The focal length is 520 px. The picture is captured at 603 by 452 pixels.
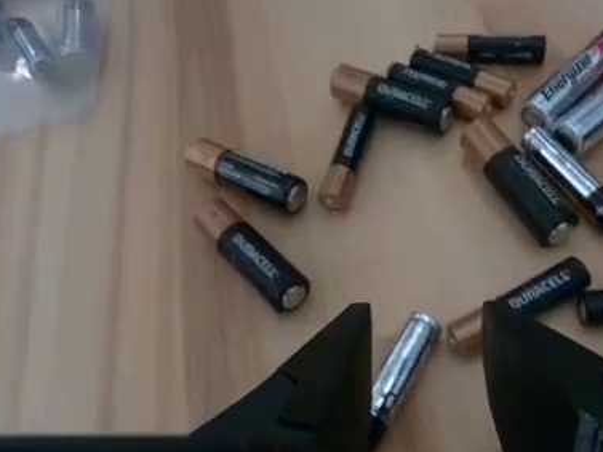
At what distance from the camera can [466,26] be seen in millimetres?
215

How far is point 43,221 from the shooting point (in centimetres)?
21.6

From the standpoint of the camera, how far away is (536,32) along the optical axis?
0.663ft

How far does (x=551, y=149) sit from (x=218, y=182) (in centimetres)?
11.6

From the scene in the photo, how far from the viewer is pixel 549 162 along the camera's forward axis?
0.159m

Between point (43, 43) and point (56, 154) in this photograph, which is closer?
point (56, 154)

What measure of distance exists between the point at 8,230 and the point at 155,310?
0.269 ft

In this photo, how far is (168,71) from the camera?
0.249 metres

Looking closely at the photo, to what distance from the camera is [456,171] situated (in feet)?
0.574

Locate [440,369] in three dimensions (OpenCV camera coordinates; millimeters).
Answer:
(39, 40, 139)

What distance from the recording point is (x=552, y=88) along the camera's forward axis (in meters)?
0.168

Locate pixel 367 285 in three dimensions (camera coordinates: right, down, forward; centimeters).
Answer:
(2.1, 1.8, 16.0)

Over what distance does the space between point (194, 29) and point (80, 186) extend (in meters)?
0.097

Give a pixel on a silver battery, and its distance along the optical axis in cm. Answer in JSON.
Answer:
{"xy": [405, 355], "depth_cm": 13.8}

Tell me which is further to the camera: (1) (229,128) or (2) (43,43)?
(2) (43,43)

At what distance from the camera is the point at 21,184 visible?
232mm

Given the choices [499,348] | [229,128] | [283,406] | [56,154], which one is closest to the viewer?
[283,406]

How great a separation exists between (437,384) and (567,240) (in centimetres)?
6.0
